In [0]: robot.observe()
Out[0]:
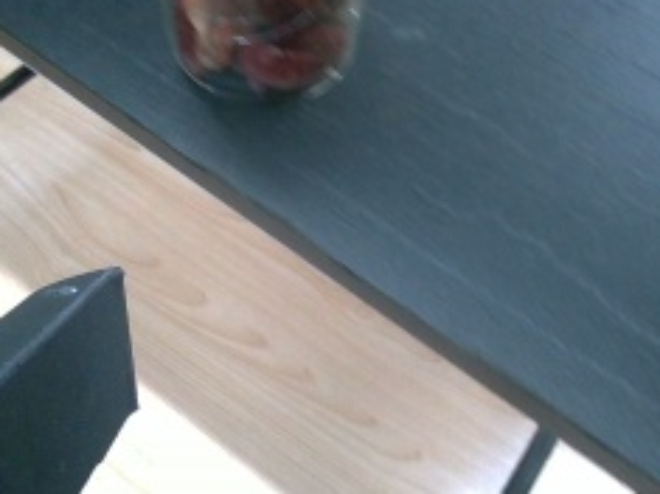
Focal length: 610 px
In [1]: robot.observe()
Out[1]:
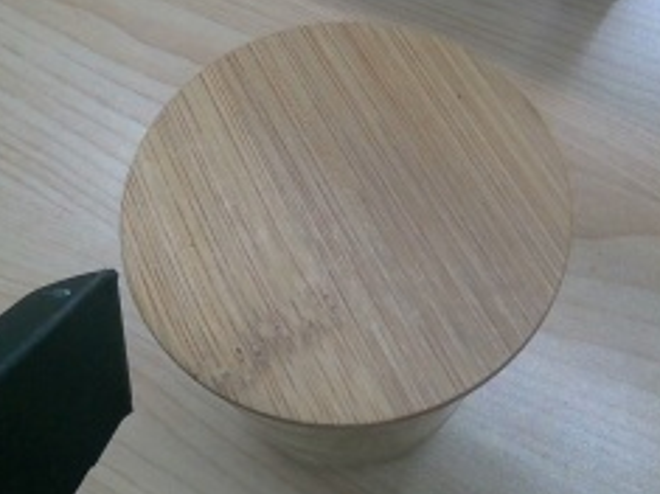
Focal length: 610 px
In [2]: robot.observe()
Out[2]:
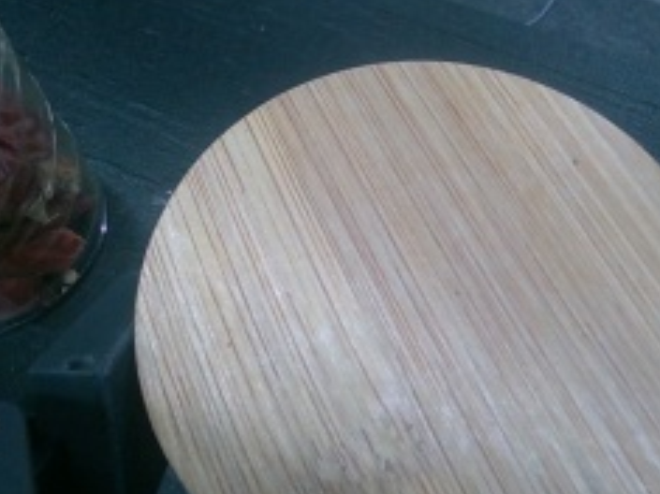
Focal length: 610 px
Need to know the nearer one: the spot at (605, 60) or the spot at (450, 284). The spot at (450, 284)
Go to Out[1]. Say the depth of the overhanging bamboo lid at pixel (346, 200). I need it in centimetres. 10.0 centimeters
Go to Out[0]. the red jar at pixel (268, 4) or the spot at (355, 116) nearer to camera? The red jar at pixel (268, 4)
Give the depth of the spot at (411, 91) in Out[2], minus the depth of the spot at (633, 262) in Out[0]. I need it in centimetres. -10.9 centimeters
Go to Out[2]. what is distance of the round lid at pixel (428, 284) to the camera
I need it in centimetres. 6.6 centimeters
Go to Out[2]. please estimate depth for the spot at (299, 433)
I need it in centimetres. 6.2 centimeters
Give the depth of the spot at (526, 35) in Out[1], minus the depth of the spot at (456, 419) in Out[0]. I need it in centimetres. -15.5 centimeters
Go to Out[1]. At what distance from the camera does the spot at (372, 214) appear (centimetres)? 9.9 centimeters
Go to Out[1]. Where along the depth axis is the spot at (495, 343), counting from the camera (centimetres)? 9.0 centimeters
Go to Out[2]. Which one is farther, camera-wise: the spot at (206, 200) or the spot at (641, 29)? The spot at (641, 29)
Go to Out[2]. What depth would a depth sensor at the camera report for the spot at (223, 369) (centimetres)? 6.5 centimeters
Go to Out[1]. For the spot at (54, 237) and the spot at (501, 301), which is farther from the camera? The spot at (54, 237)
